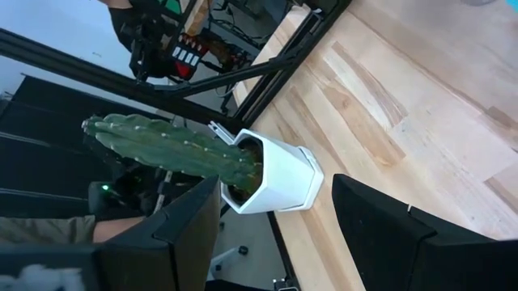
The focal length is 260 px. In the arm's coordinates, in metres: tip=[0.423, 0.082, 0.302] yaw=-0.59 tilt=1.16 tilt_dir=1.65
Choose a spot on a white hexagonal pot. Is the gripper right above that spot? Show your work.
White hexagonal pot: pixel (279, 178)
Going straight down, the gripper lands at: (511, 236)
Gap right in the picture ≈ -0.220 m
Gap up in the picture ≈ 0.097 m
Picture right, in the arm's axes = (cos(yaw), sin(yaw)) = (cos(-0.59), sin(-0.59)) = (0.831, -0.556)
Picture up, in the arm's axes = (-sin(yaw), cos(yaw)) = (0.556, 0.831)
Move = gap right × picture right + gap up × picture up = -0.220 × (0.831, -0.556) + 0.097 × (0.556, 0.831) = (-0.129, 0.203) m
Goal = tip + move = (0.423, 0.082) + (-0.129, 0.203) = (0.294, 0.285) m
Length of the move = √((-0.129)² + 0.203²) = 0.241 m
Lined up (within 0.02 m)? 0.241 ≥ 0.02, so no
